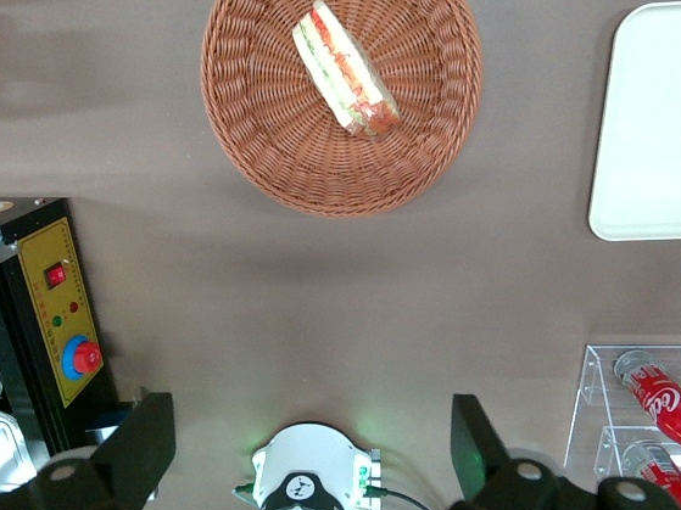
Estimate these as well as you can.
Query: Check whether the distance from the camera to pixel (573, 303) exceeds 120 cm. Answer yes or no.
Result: No
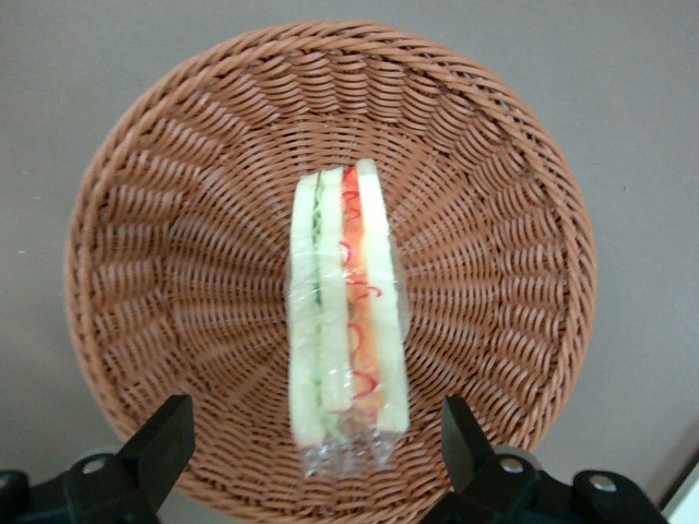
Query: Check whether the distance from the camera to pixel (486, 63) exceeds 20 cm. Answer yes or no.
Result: Yes
